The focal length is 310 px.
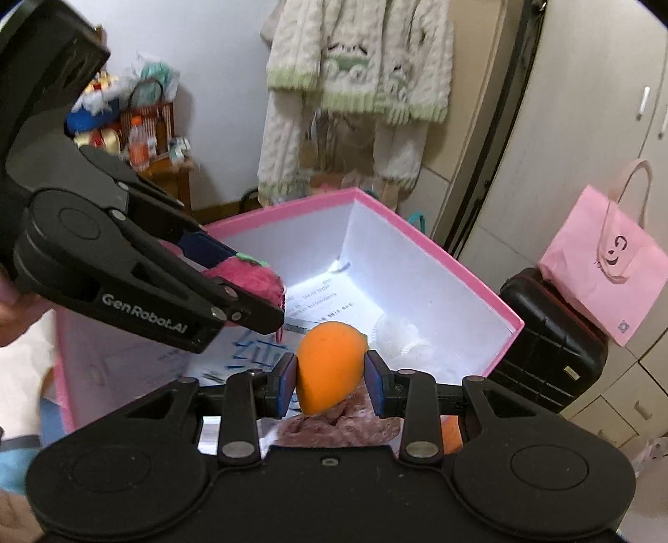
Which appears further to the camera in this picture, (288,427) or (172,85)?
(172,85)

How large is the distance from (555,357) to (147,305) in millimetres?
798

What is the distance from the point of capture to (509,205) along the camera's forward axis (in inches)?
30.11

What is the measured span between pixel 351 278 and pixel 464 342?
0.494 ft

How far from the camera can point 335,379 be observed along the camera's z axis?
13.9 cm

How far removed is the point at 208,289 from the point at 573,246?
777 millimetres

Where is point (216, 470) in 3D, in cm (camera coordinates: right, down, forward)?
(-2.2, 3.5, 5.1)

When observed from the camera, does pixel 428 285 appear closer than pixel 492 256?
Yes

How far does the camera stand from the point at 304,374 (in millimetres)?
141

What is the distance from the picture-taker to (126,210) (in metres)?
0.116

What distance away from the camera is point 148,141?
816 mm

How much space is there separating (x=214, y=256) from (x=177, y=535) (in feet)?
0.564

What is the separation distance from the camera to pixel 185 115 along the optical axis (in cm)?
106.2

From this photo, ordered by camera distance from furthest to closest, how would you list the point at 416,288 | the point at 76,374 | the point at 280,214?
the point at 416,288, the point at 280,214, the point at 76,374

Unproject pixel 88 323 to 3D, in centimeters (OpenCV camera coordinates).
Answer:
(-18.4, 2.6, 18.5)

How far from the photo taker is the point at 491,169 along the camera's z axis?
796mm

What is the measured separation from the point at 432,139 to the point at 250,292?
42.36 inches

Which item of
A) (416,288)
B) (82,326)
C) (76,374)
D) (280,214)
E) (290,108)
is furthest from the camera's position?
(290,108)

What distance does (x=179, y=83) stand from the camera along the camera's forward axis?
94.7 cm

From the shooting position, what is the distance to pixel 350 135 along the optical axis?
1.194 metres

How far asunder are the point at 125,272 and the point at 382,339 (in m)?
0.215

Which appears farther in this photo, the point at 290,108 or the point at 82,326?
the point at 290,108

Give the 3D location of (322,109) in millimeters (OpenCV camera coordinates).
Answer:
(-17, -481, 733)
